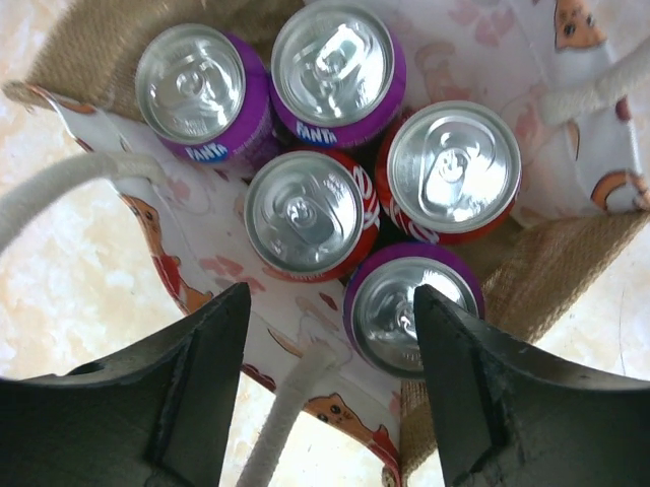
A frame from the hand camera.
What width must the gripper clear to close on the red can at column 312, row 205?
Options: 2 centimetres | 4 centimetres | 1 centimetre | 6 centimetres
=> 6 centimetres
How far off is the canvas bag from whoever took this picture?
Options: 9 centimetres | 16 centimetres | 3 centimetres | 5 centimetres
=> 16 centimetres
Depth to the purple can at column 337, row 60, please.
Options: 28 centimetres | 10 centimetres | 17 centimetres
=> 17 centimetres
